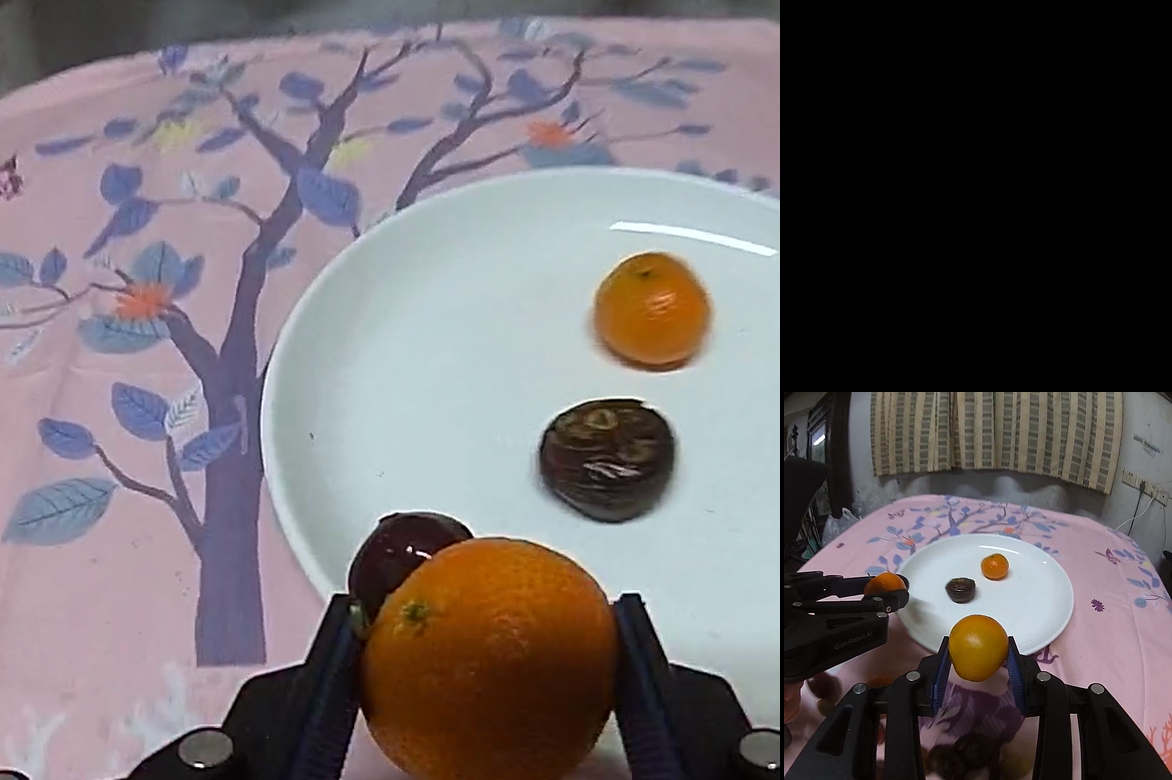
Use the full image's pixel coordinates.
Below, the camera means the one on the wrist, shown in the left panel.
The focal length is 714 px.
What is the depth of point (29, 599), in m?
0.20
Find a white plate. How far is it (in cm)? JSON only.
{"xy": [379, 420], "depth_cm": 23.8}
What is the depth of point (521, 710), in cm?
9.6
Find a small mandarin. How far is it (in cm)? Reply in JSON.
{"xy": [653, 310], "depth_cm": 24.0}
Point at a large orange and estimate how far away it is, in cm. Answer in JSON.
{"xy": [491, 683], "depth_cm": 9.6}
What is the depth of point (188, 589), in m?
0.20
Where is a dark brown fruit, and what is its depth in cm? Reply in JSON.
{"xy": [607, 457], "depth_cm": 20.4}
